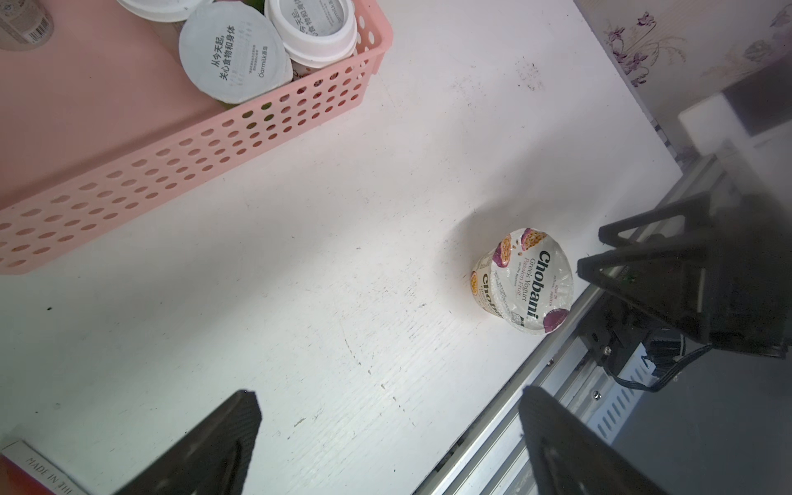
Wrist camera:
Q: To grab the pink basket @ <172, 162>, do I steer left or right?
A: The pink basket @ <172, 162>? left.
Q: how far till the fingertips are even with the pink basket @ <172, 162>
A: 13.8 cm along the approach axis.
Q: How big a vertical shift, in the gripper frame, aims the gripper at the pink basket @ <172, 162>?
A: Just 4.7 cm up.
